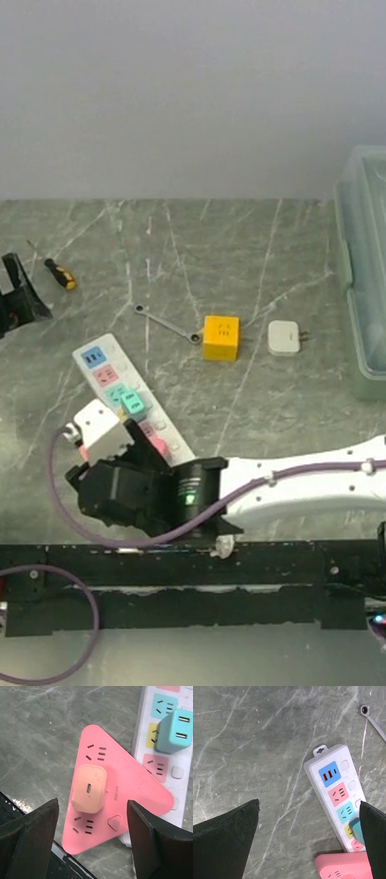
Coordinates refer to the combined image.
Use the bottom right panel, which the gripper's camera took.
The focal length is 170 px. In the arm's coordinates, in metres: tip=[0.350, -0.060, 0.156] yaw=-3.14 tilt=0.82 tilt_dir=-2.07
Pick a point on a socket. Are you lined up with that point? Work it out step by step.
Socket: pixel (338, 793)
Going straight down, the gripper lands at: (270, 779)
Gap right in the picture: about 0.109 m
Gap up in the picture: about -0.029 m
Picture right, in the arm's axes = (cos(yaw), sin(yaw)) = (cos(-3.14), sin(-3.14)) = (-1.000, -0.002)
Picture up, in the arm's axes = (-sin(yaw), cos(yaw)) = (0.002, -1.000)
Move = gap right * picture right + gap up * picture up = 0.109 * (-1.000, -0.002) + (-0.029) * (0.002, -1.000) = (-0.109, 0.029) m
Goal = tip + move = (0.350, -0.060) + (-0.109, 0.029) = (0.241, -0.031) m
Distance to move = sqrt((-0.109)^2 + 0.029^2) = 0.113 m
Lined up (within 0.02 m)? 0.113 >= 0.02, so no
